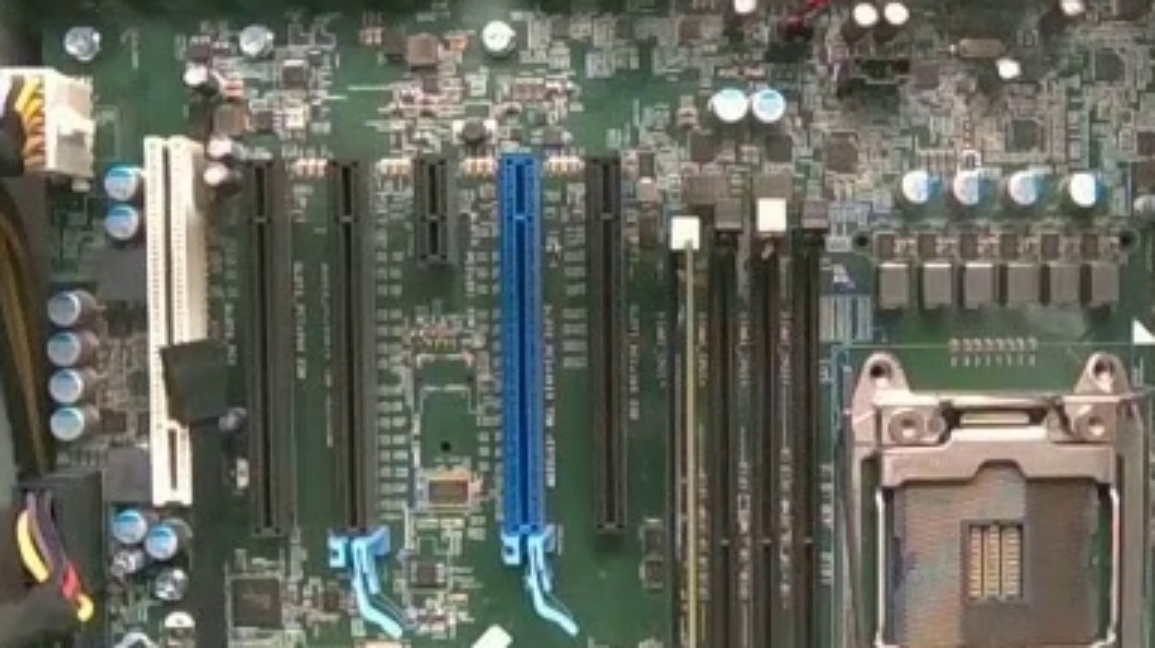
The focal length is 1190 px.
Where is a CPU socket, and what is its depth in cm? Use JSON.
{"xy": [994, 532], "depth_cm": 29.4}
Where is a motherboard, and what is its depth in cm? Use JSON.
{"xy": [679, 319], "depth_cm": 28.8}
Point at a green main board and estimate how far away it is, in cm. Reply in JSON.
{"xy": [613, 73], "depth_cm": 29.0}
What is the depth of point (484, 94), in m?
0.289
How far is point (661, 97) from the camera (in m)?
0.291
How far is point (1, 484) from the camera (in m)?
0.279
